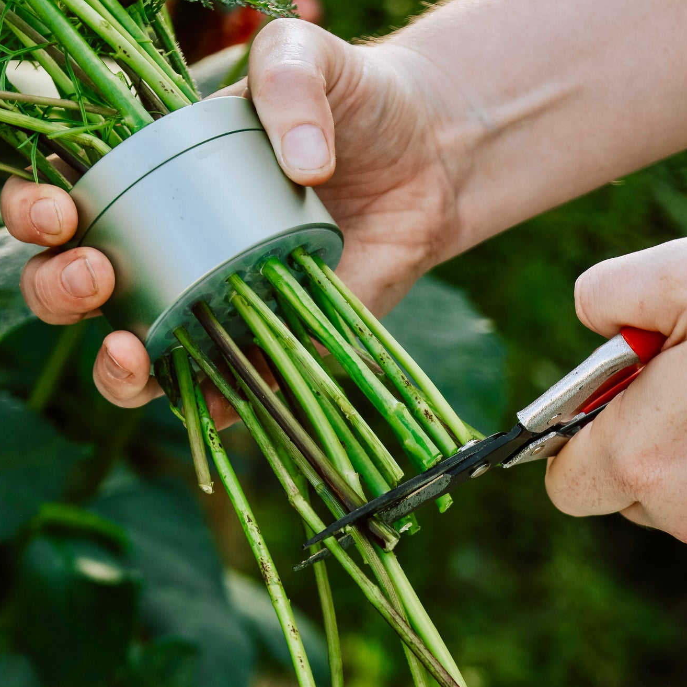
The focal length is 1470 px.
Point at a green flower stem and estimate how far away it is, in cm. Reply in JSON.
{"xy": [397, 616], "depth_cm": 43.9}
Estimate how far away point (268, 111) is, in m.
0.490
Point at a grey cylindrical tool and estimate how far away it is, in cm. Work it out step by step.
Pixel: (194, 216)
Opposite edges: (105, 306), (277, 162)
Size in the image = √((277 - 105)² + (306 - 162)²) = 224 px
True size ≈ 7.0 cm
Distance = focal length × true size / size in the image = 1470 × 7.0 / 224 = 45.9 cm
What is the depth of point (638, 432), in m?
0.485
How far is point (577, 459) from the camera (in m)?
0.507
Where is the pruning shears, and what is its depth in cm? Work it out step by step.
Pixel: (524, 437)
Opposite edges: (301, 564), (665, 339)
Size in the image = √((665 - 301)² + (564 - 339)²) = 428 px
True size ≈ 13.9 cm
Distance = focal length × true size / size in the image = 1470 × 13.9 / 428 = 47.7 cm
